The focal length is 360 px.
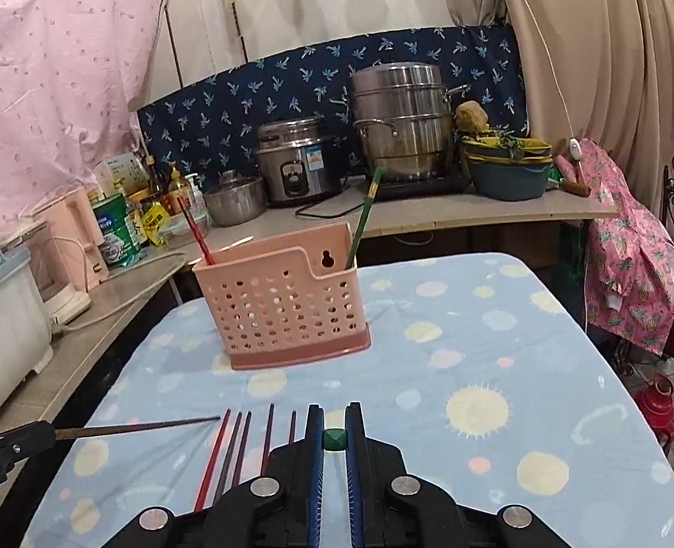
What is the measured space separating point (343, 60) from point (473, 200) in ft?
2.273

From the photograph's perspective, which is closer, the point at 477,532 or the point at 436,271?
the point at 477,532

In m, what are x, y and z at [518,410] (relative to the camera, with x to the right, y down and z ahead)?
(0.175, 0.124, 0.294)

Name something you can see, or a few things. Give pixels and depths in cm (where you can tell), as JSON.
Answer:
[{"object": "green chopstick", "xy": [334, 439]}, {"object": "pink basket", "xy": [285, 310], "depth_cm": 41.2}]

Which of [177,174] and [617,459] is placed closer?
[617,459]

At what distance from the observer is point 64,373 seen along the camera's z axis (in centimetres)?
40.6

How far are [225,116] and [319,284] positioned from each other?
42.93 inches

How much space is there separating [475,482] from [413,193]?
798mm

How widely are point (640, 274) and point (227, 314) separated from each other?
3.322 ft

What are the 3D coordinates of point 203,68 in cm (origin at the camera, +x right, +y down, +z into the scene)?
(-52.4, -85.0, 121.4)

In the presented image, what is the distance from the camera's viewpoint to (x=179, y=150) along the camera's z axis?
1.287 meters

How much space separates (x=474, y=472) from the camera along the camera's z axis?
24.8cm

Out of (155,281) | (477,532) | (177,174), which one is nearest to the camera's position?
(477,532)

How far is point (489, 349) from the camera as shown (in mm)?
384

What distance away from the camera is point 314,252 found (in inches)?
17.70

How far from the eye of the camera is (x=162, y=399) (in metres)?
0.417

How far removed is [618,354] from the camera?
0.992m

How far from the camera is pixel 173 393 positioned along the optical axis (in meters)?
0.425
